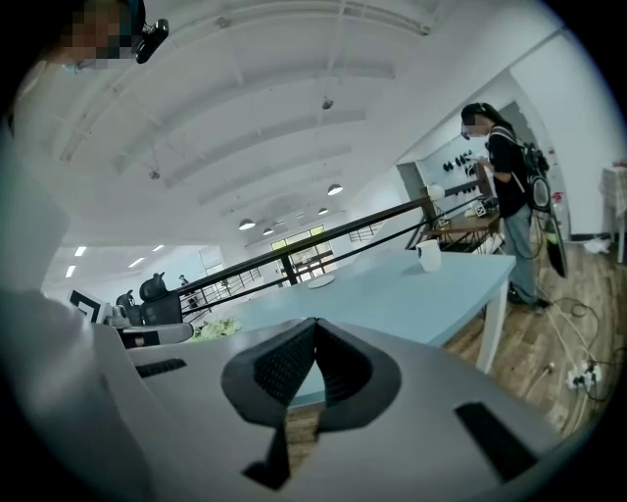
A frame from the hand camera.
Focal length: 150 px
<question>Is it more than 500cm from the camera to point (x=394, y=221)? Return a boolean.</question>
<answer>False</answer>
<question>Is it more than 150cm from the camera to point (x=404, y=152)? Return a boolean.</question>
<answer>True</answer>
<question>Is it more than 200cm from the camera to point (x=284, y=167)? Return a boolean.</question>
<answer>True</answer>
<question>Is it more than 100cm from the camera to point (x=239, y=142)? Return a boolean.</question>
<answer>True</answer>
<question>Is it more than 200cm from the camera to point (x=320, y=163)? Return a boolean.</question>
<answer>True</answer>
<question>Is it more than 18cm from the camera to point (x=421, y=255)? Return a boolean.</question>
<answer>True</answer>
